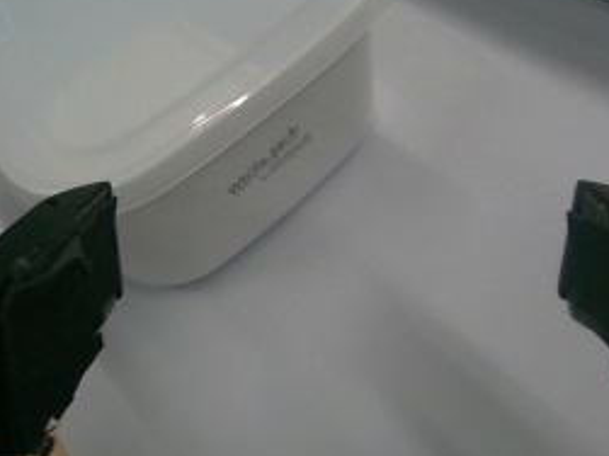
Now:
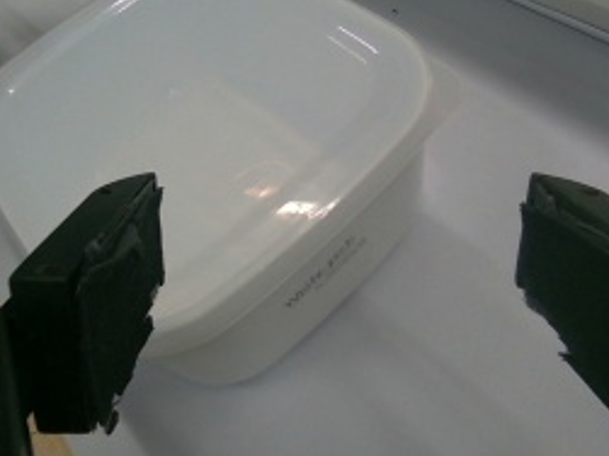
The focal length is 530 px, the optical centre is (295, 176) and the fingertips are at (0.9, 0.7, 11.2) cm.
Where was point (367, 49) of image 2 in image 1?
out of view
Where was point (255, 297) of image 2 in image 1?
[193, 160]
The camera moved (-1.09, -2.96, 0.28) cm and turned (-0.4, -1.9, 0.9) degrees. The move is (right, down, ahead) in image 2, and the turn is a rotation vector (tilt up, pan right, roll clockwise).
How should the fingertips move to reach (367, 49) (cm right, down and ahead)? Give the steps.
Same point in image 1: out of view, so can't triangulate
Depth ≈ 14.1 cm
Right of the camera = (x - centre x) · depth / focal length = (367 - 295) · 14.1 / 530 = 1.9 cm
Down from the camera = (y - centre y) · depth / focal length = (49 - 176) · 14.1 / 530 = -3.4 cm
From the fingertips = (right, down, depth) - fingertips = (1.9, -3.4, 14.1) - (0.9, 0.7, 11.2) = (1.0, -4.1, 2.9) cm
Between the fingers? no
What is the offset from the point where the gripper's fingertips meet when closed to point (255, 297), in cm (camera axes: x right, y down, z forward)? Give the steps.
Same point in image 1: (193, 160)
Lens distortion: small
Corrected for the turn = (193, 160) rotated by (0.4, 1.9, -0.9) degrees = (211, 158)
Parallax in y = 158 - 297 = -139 px
Pixels from centre = 158 - 176 = -18 px
Depth = (focal length · move down - pixels from centre · move ahead) / parallax = (530 · (-2.96) - (-18) · 0.28) / (-139) = (-1568.8 - (-5.04)) / (-139) = -1563.76 / (-139) = 11.3 cm
Right of the camera = (x - centre x) · depth / focal length = (255 - 295) · 11.3 / 530 = -0.9 cm
Down from the camera = (y - centre y) · depth / focal length = (297 - 176) · 11.3 / 530 = 2.6 cm
From the fingertips = (right, down, depth) - fingertips = (-0.9, 2.6, 11.3) - (0.9, 0.7, 11.2) = (-1.8, 1.9, 0.1) cm
Between the fingers? no
